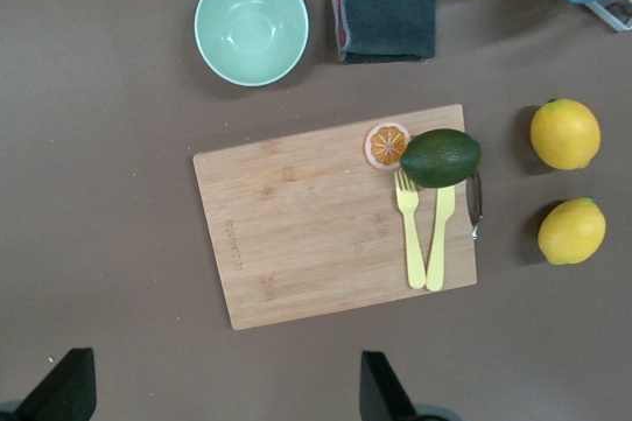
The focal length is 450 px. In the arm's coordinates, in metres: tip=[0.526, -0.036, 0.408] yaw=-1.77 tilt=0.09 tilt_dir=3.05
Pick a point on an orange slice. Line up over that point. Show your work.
Orange slice: at (387, 142)
Spot straight below the gripper: (246, 180)
Error right in the picture ≈ 0.171 m
Error up in the picture ≈ 0.043 m
Picture right, in the arm's axes = (cos(yaw), sin(yaw)) = (cos(-1.77), sin(-1.77)) = (-0.198, -0.980)
Picture up, in the arm's axes = (-sin(yaw), cos(yaw)) = (0.980, -0.198)
Move = error right × picture right + error up × picture up = 0.171 × (-0.198, -0.980) + 0.043 × (0.980, -0.198) = (0.008, -0.176) m
New position = tip + move = (0.526, -0.036) + (0.008, -0.176) = (0.534, -0.212) m
Length of the move = √(0.008² + (-0.176)²) = 0.176 m
Lined up before moving (within 0.02 m)? 0.176 ≥ 0.02, so no
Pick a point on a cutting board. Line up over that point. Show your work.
Cutting board: at (303, 218)
Spot straight below the gripper: (246, 180)
Error right in the picture ≈ 0.070 m
Error up in the picture ≈ -0.051 m
Picture right, in the arm's axes = (cos(yaw), sin(yaw)) = (cos(-1.77), sin(-1.77)) = (-0.198, -0.980)
Picture up, in the arm's axes = (-sin(yaw), cos(yaw)) = (0.980, -0.198)
Move = error right × picture right + error up × picture up = 0.070 × (-0.198, -0.980) + (-0.051) × (0.980, -0.198) = (-0.064, -0.059) m
New position = tip + move = (0.526, -0.036) + (-0.064, -0.059) = (0.462, -0.095) m
Length of the move = √((-0.064)² + (-0.059)²) = 0.087 m
Lined up before moving (within 0.02 m)? 0.087 ≥ 0.02, so no
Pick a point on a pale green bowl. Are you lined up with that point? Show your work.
Pale green bowl: at (252, 15)
Spot straight below the gripper: (246, 180)
Error right in the picture ≈ 0.011 m
Error up in the picture ≈ 0.188 m
Picture right, in the arm's axes = (cos(yaw), sin(yaw)) = (cos(-1.77), sin(-1.77)) = (-0.198, -0.980)
Picture up, in the arm's axes = (-sin(yaw), cos(yaw)) = (0.980, -0.198)
Move = error right × picture right + error up × picture up = 0.011 × (-0.198, -0.980) + 0.188 × (0.980, -0.198) = (0.182, -0.048) m
New position = tip + move = (0.526, -0.036) + (0.182, -0.048) = (0.708, -0.084) m
Length of the move = √(0.182² + (-0.048)²) = 0.188 m
Lined up (within 0.02 m)? 0.188 ≥ 0.02, so no
